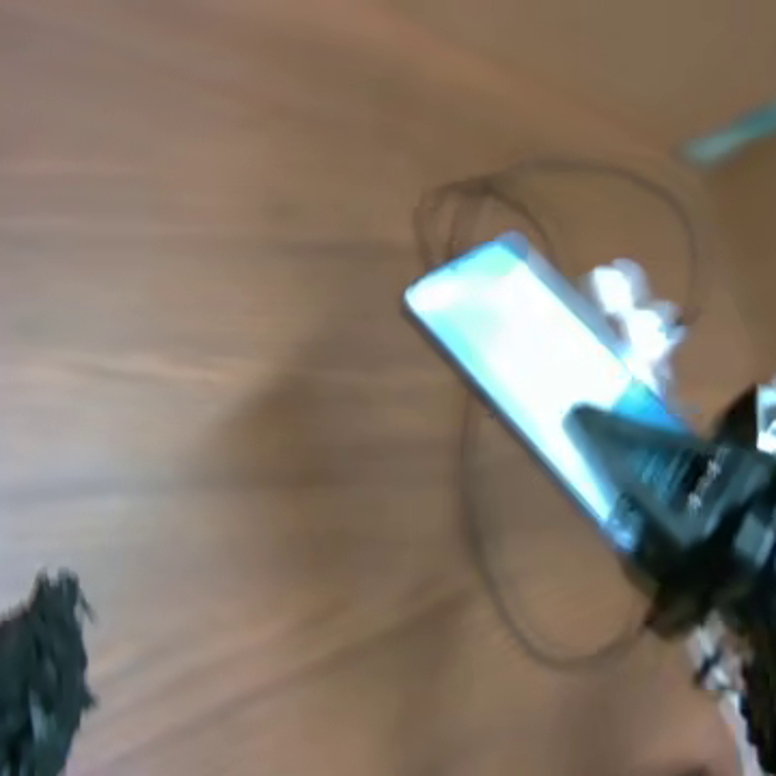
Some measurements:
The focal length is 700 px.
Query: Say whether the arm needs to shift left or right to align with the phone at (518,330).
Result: right
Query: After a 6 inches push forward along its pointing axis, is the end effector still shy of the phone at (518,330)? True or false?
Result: true
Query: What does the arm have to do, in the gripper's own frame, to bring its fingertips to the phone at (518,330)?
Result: 1.8 inches right, then 2.1 inches down, then 9.9 inches forward
